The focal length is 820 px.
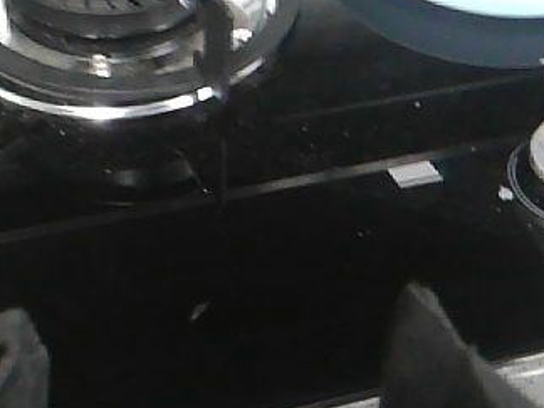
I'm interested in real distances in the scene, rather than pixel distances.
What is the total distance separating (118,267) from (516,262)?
156 millimetres

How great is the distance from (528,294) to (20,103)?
230 millimetres

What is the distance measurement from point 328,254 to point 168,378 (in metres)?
0.081

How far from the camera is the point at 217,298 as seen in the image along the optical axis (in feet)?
1.020

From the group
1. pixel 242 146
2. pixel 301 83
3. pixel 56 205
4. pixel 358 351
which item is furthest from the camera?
pixel 301 83

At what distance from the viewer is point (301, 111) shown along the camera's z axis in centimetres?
37.8

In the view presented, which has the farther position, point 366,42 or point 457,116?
point 366,42

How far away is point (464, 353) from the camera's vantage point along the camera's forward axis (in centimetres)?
9.8

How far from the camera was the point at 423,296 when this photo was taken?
112 mm

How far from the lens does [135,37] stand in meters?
0.375

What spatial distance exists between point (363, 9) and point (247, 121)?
0.341ft

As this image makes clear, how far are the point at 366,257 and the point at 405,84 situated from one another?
0.343ft

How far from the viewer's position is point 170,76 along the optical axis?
37.1 centimetres

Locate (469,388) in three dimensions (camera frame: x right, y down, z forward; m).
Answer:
(0.022, 0.021, 0.094)

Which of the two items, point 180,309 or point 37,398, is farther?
point 180,309

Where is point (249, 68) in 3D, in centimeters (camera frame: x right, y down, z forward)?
(-1.1, -6.4, 38.6)

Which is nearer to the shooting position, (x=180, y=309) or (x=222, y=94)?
(x=180, y=309)

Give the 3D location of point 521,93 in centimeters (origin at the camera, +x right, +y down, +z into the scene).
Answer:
(11.6, -5.2, 39.2)

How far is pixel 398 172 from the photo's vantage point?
357 mm

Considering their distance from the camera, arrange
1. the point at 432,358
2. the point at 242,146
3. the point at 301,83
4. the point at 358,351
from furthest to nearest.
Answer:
1. the point at 301,83
2. the point at 242,146
3. the point at 358,351
4. the point at 432,358

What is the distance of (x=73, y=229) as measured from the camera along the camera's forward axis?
1.075 ft

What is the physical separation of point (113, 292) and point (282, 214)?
0.251 ft

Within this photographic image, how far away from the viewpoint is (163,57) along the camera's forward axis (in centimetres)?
37.9
